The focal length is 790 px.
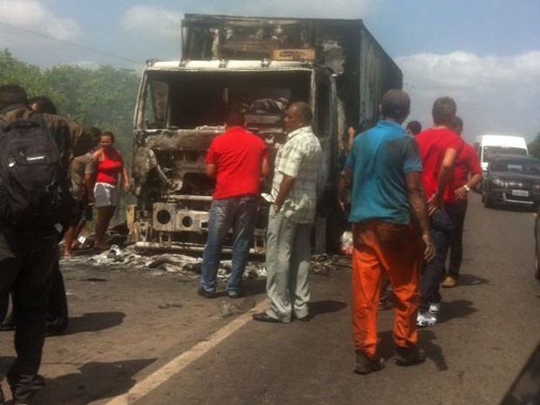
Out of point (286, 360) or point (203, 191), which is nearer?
point (286, 360)

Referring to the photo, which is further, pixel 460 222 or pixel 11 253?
pixel 460 222

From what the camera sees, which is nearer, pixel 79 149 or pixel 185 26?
pixel 79 149

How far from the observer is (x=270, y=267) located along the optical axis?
7.18 m

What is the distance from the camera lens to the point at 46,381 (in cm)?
531

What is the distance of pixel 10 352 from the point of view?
19.5 ft

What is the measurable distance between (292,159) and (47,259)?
2819 millimetres

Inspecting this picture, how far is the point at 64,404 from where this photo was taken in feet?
16.0

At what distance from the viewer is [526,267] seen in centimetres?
1119

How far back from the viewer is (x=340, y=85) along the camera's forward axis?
501 inches

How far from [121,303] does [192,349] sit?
2115mm

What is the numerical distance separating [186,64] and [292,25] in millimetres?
2208

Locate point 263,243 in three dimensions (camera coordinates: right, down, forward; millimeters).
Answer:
(-85, 534, 10375)

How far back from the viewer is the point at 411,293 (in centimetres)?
574

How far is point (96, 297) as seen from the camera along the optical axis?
27.3ft

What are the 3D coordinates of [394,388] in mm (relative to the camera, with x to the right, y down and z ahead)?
(835, 1245, 5309)

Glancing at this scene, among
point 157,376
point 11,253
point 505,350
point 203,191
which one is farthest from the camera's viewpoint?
point 203,191

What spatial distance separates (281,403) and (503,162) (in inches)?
820

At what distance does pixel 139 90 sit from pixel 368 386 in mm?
6727

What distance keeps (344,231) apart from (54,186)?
7718 mm

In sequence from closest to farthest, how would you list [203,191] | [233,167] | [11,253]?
[11,253], [233,167], [203,191]

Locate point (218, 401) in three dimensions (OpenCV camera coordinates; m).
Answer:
(-0.32, 1.24, 4.95)

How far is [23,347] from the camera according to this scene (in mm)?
4738
